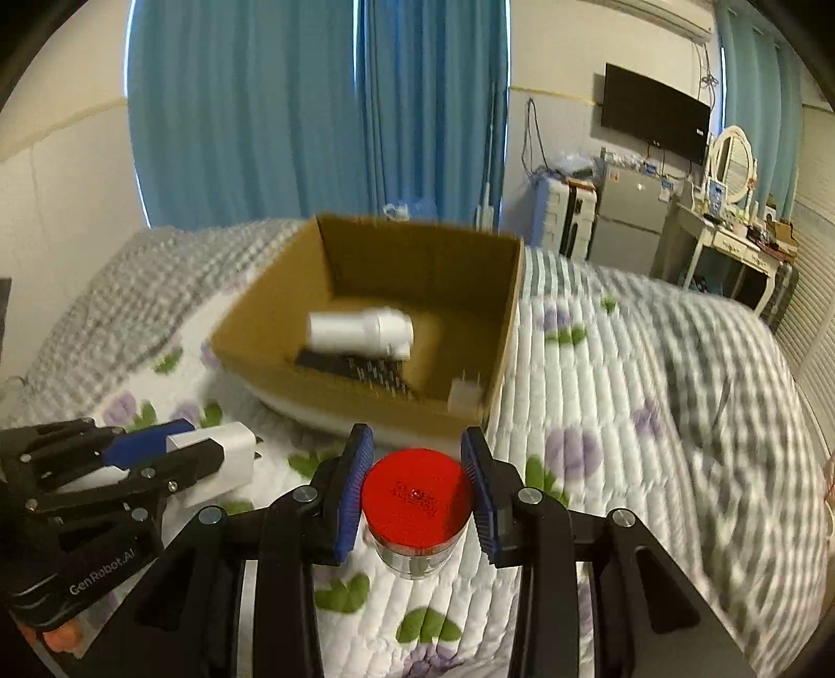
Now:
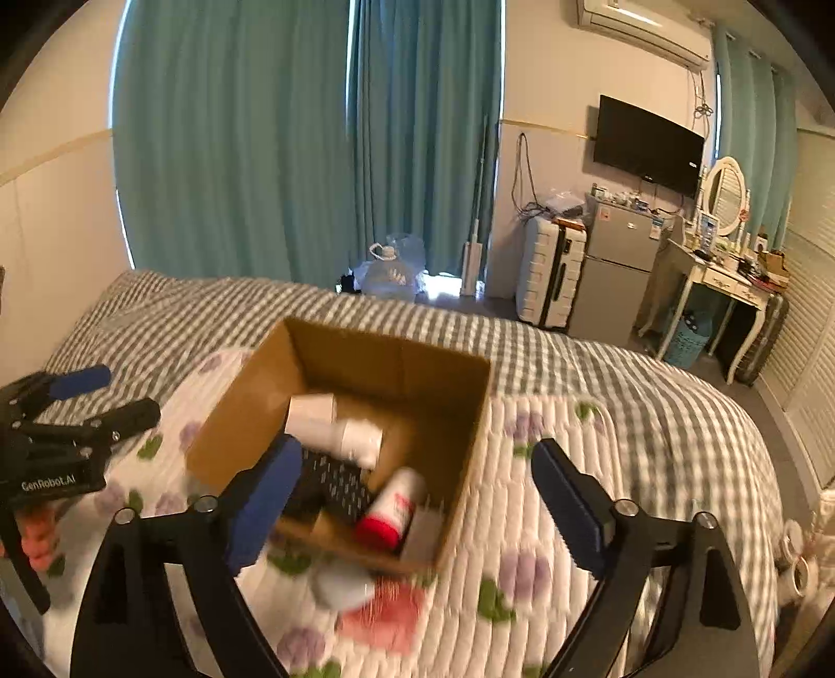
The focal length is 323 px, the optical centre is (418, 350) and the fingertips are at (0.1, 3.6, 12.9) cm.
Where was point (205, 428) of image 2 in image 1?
[234, 309]
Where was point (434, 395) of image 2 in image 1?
[464, 289]
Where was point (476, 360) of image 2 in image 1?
[506, 240]
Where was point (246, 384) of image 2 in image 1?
[275, 279]
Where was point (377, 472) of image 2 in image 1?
[410, 364]
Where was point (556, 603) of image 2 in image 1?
[611, 480]
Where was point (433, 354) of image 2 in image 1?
[464, 238]
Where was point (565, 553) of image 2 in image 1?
[612, 427]
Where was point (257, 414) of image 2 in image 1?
[285, 313]
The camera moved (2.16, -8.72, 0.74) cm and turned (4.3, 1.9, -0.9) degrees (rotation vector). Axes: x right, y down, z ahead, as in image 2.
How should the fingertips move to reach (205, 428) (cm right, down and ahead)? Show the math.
Same point in image 1: (234, 309)
Lens distortion: too large to triangulate
Depth ≈ 22.6 cm
Right of the camera ≈ -18.2 cm
Down from the camera ≈ 6.7 cm
Offset = (right, down, depth) − fingertips = (-18.2, 6.7, 22.6) − (0.1, 3.6, 12.9) = (-18.3, 3.1, 9.7) cm
Between the fingers? no
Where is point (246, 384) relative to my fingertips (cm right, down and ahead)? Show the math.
Same point in image 1: (275, 279)
Lens distortion: too large to triangulate
Depth ≈ 27.5 cm
Right of the camera ≈ -16.4 cm
Down from the camera ≈ 3.3 cm
Offset = (right, down, depth) − fingertips = (-16.4, 3.3, 27.5) − (0.1, 3.6, 12.9) = (-16.5, -0.3, 14.6) cm
Between the fingers? no
